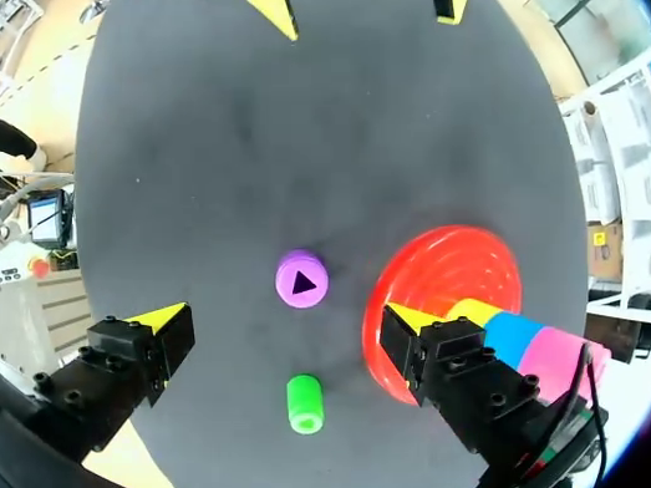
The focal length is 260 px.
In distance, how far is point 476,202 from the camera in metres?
0.219

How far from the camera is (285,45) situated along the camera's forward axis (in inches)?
7.73

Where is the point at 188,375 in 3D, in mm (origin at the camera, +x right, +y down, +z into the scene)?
(-118, 123, 193)

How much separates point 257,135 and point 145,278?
158 mm

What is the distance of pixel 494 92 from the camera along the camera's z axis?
222mm

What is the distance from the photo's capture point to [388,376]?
0.188m

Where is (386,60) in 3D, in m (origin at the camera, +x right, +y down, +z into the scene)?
(0.066, -0.176, 0.207)

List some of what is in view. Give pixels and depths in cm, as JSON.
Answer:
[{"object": "green cylinder", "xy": [305, 403], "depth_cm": 16.4}, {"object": "purple cylinder", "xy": [301, 281], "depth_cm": 15.3}]

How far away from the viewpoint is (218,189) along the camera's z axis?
0.194 m

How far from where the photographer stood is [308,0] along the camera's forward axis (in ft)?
0.644

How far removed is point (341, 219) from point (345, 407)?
0.169 m

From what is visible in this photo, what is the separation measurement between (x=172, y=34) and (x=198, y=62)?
0.069 m

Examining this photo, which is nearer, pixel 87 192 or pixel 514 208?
pixel 87 192

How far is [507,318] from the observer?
0.144m

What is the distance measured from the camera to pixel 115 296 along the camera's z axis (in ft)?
0.607

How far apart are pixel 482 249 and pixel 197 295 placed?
9.46 inches

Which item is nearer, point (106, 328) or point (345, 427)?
point (106, 328)
